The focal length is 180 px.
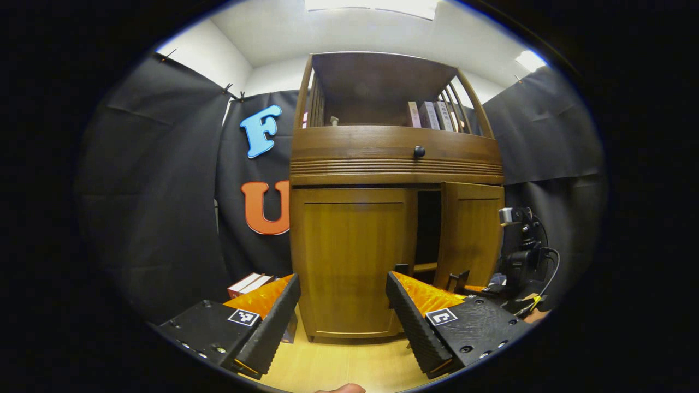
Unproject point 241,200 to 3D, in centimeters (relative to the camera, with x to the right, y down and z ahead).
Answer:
(-58.0, 1.4, 82.3)

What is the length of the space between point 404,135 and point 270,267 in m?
0.96

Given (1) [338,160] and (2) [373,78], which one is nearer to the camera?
(1) [338,160]

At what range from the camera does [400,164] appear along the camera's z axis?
0.36 metres

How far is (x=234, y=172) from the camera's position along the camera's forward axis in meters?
0.82

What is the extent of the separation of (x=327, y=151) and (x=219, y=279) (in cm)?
95.3

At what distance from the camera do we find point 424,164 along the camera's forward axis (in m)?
0.36

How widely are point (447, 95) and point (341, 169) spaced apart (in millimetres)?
742

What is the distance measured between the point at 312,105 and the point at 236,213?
73.4 cm

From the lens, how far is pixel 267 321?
0.07 meters

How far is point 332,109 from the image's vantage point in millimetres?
802

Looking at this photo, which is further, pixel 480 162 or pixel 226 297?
pixel 226 297

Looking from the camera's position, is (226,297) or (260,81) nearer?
(226,297)

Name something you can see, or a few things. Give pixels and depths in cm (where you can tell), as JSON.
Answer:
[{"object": "box", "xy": [248, 284], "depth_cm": 40.2}, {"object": "floor", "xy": [338, 365]}, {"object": "round knob", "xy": [418, 152], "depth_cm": 34.9}, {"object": "wooden shoe cabinet", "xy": [382, 163], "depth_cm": 36.2}]

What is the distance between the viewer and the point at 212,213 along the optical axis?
714 mm

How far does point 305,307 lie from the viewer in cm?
36.8

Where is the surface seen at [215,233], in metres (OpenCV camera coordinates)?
(-0.710, 0.219, 0.717)

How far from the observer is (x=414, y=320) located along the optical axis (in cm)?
7.1
